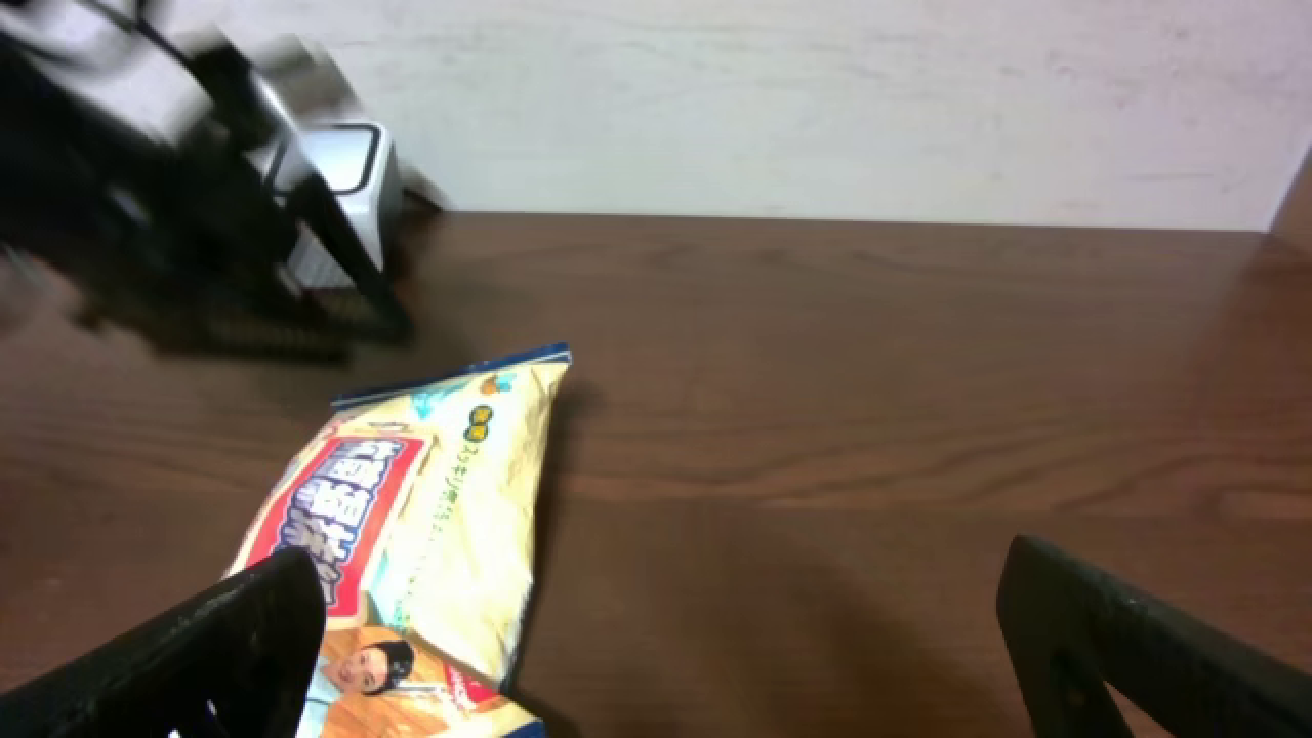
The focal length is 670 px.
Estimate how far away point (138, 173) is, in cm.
21.8
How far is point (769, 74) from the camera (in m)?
0.523
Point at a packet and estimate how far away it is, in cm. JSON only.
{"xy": [402, 499], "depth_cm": 24.6}
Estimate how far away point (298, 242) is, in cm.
27.3
